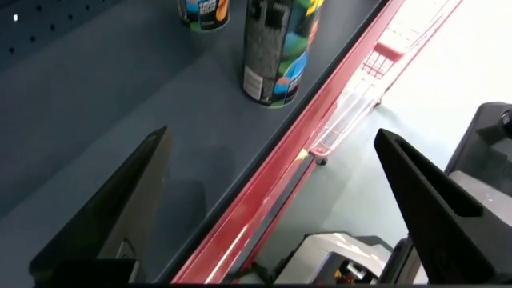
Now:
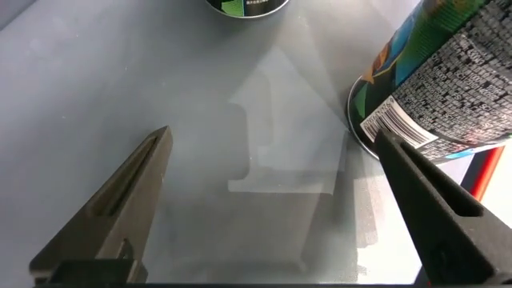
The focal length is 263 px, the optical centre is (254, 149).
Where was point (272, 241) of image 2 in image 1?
[207, 122]
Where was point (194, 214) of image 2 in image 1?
[169, 110]
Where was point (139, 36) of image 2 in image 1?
[148, 35]
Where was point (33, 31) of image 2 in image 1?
[89, 28]
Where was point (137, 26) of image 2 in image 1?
[147, 30]
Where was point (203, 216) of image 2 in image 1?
[174, 111]
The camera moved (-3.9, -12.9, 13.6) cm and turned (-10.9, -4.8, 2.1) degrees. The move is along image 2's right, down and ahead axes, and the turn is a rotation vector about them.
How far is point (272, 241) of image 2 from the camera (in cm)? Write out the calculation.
In image 1: (207, 122)
Lens distortion: small
Corrected for the turn = (207, 122) rotated by (10.9, 4.8, -2.1) degrees = (226, 72)
Shift in y = 72 − 241 = -169 px
Pixels from centre = 72 − 149 = -77 px
Depth = (focal length × move down − pixels from centre × move ahead) / shift = (263 × (-12.9) − (-77) × 13.6) / (-169) = (-3392.7 − (-1047.2)) / (-169) = -2345.5 / (-169) = 13.9 cm
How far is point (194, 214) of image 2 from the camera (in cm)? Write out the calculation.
In image 1: (169, 110)
Lens distortion: small
Corrected for the turn = (169, 110) rotated by (10.9, 4.8, -2.1) degrees = (187, 61)
Shift in y = 61 − 214 = -153 px
Pixels from centre = 61 − 149 = -88 px
Depth = (focal length × move down − pixels from centre × move ahead) / shift = (263 × (-12.9) − (-88) × 13.6) / (-153) = (-3392.7 − (-1196.8)) / (-153) = -2195.9 / (-153) = 14.4 cm
